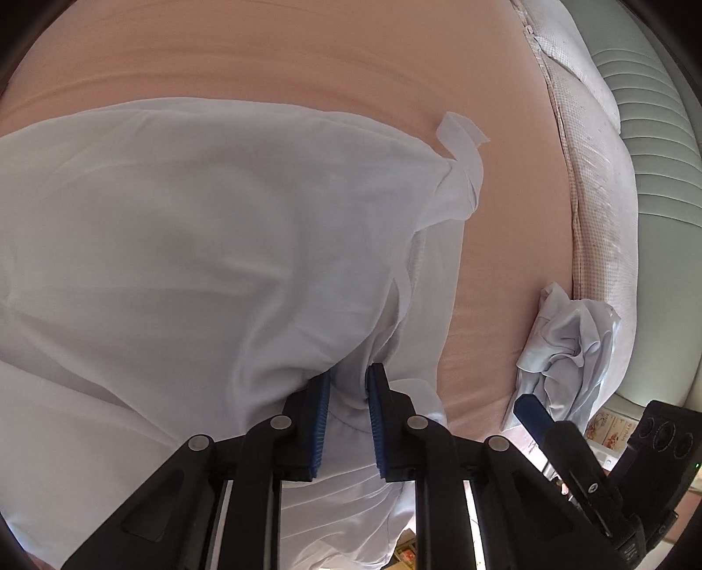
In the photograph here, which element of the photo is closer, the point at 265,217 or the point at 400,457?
the point at 400,457

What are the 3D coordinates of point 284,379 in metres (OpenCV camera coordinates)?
(-0.029, 0.035, 0.115)

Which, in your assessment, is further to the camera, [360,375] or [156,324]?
[360,375]

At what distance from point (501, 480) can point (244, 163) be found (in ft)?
0.480

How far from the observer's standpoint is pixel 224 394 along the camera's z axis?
0.359ft

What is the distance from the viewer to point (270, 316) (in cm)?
11.3

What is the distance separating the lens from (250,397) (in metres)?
0.112

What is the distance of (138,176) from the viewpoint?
0.080 meters

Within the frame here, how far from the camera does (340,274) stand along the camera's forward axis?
117mm

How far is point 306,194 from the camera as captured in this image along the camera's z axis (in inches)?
4.33

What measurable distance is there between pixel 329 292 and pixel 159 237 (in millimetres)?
78

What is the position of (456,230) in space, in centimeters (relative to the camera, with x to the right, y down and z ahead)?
(6.3, -4.2, 14.7)

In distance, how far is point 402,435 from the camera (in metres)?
0.082

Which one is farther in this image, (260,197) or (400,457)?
(260,197)

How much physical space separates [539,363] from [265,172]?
0.246 m

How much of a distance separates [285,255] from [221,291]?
0.032 meters

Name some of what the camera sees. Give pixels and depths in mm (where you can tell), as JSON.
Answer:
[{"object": "white garment", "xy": [176, 241], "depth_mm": 94}, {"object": "pink bed sheet", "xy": [307, 57]}, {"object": "padded pale green headboard", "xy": [650, 154]}]

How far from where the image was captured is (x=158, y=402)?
0.313 ft
